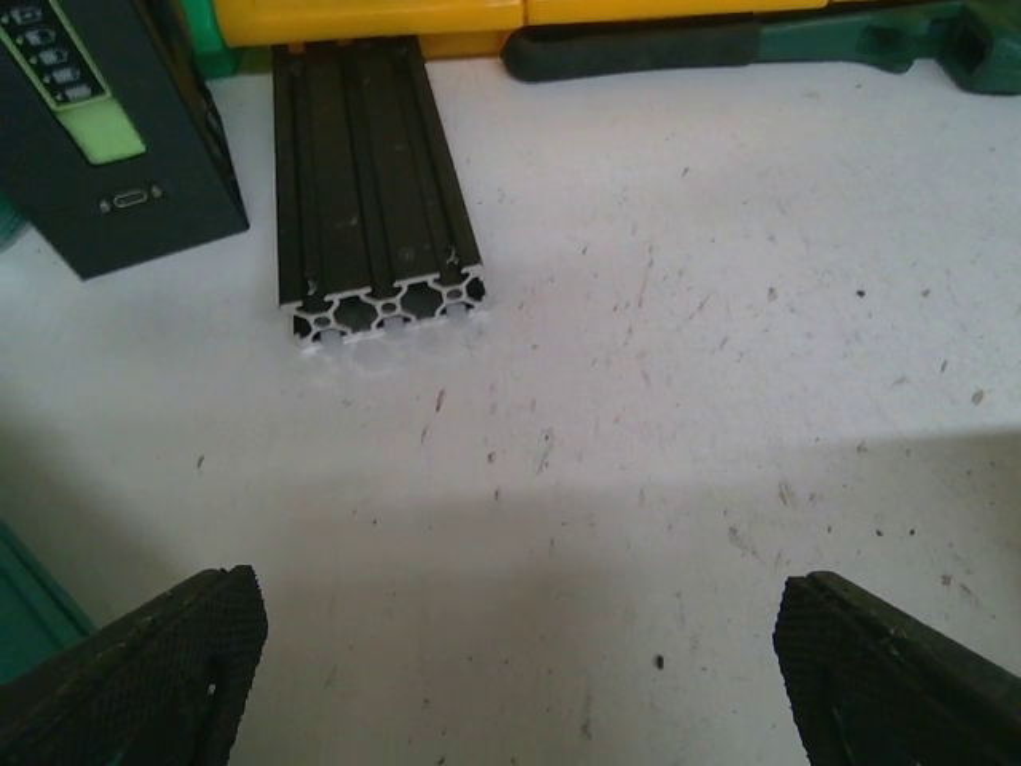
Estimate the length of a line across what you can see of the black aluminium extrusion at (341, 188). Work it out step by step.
Actual size ≈ 5.8 cm
Endpoints: (278, 196), (456, 175)
Size in the image = sqrt((456 - 278)^2 + (196 - 175)^2) = 179 px
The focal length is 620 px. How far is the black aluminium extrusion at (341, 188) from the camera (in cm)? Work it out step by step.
Depth = focal length * actual size / size in the image = 620 * 5.8 / 179 = 20.1 cm
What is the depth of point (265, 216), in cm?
22.7
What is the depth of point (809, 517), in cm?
15.4
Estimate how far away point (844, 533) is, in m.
0.151
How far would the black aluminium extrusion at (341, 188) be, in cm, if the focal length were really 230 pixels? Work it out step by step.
Depth = focal length * actual size / size in the image = 230 * 5.8 / 179 = 7.5 cm
